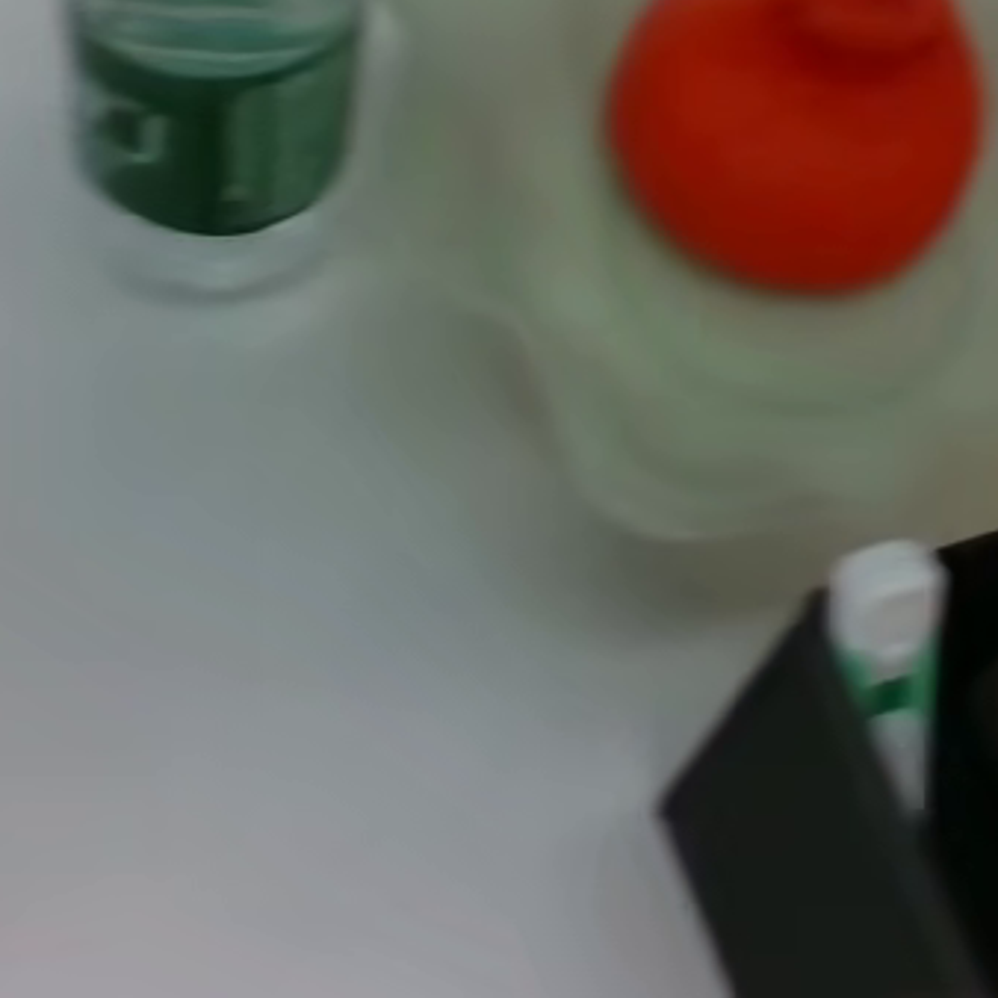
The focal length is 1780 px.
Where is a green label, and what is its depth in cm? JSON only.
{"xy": [222, 155], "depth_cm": 35.8}
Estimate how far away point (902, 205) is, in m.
0.407
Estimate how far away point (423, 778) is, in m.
0.355
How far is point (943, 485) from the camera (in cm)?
40.5
